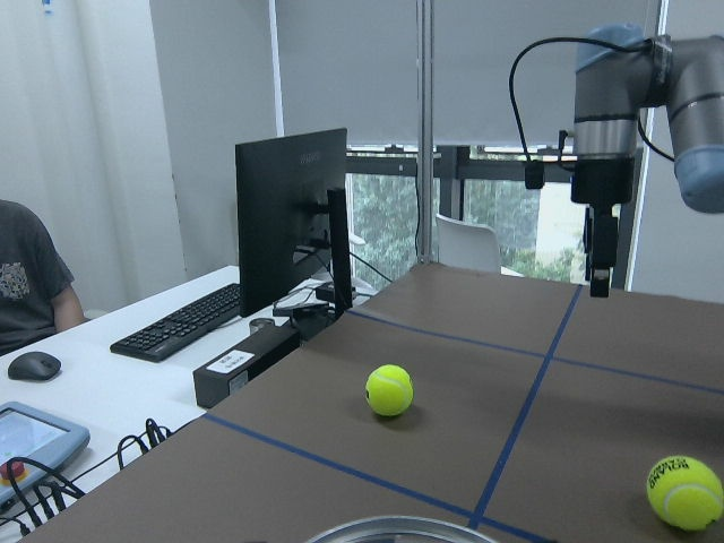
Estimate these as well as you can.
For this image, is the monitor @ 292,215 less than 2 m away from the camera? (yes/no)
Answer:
Yes
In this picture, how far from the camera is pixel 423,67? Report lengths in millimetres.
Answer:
It's 1207 mm away.
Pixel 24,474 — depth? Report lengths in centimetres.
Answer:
Depth: 70.3 cm.
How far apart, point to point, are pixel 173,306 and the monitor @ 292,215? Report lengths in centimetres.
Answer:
Roughly 52.0 cm.
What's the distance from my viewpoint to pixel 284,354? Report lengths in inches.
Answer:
I'd say 40.4 in.
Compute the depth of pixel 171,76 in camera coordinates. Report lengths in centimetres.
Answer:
Approximately 204.0 cm.
